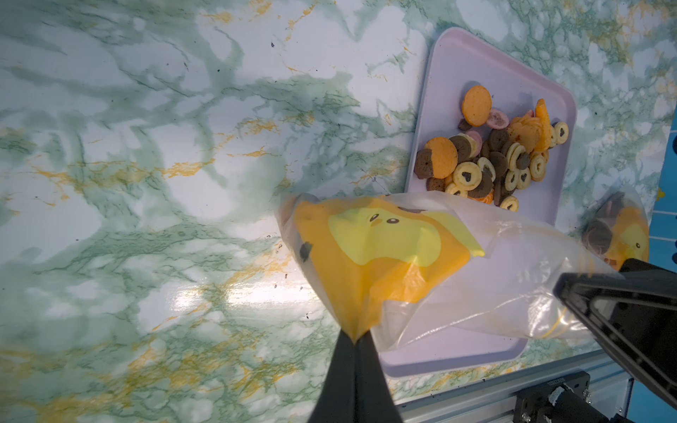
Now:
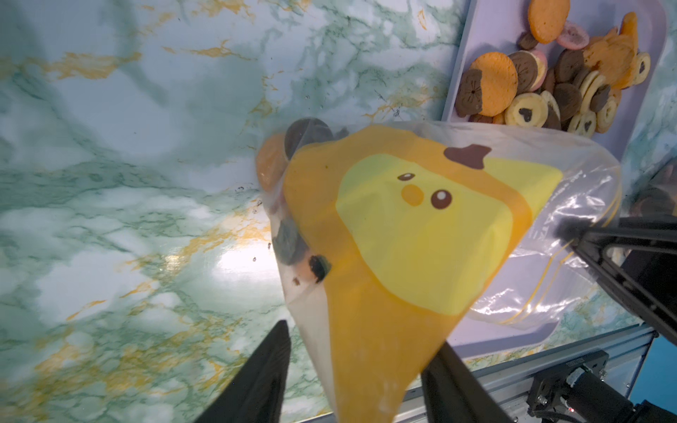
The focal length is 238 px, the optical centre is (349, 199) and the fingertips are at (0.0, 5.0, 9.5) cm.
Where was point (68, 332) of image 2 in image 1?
[152, 339]
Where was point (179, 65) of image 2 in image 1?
[235, 163]
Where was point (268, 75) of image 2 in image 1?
[288, 164]
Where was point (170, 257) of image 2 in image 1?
[220, 285]
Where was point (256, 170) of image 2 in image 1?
[278, 223]
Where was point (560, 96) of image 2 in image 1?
[494, 160]
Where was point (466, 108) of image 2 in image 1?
[422, 174]
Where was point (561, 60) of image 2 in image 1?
[491, 136]
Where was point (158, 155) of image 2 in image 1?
[218, 218]
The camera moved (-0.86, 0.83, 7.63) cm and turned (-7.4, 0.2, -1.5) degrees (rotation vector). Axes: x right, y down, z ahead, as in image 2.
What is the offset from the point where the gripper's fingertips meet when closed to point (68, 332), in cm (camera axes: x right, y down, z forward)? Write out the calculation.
Match in image 1: (152, 339)
Lens distortion: small
With the camera's turn undone = (152, 339) rotated by (7.4, -0.2, 1.5) degrees = (160, 296)
Parallax in x = 160 - 68 = 92 px
Pixels from centre = 160 - 349 = -189 px
Depth = (focal length * move right - pixels from centre * move ahead) / parallax = (238 * (-0.86) - (-189) * 7.63) / 92 = (-204.68 - (-1442.07)) / 92 = 1237.39 / 92 = 13.4 cm
Right of the camera ≈ -15.9 cm
Down from the camera ≈ 7.0 cm
Offset = (right, down, depth) - fingertips = (-15.9, 7.0, 13.4) - (0.0, 5.0, 9.5) = (-15.9, 2.0, 3.9) cm
Between the fingers? no
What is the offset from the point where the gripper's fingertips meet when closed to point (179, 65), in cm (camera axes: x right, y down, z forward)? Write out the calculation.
Match in image 1: (235, 163)
Lens distortion: small, but non-square pixels can throw off triangulation
Estimated depth ≈ 12.8 cm
Right of the camera ≈ -9.2 cm
Down from the camera ≈ -6.8 cm
Offset = (right, down, depth) - fingertips = (-9.2, -6.8, 12.8) - (0.0, 5.0, 9.5) = (-9.2, -11.8, 3.3) cm
Between the fingers? no
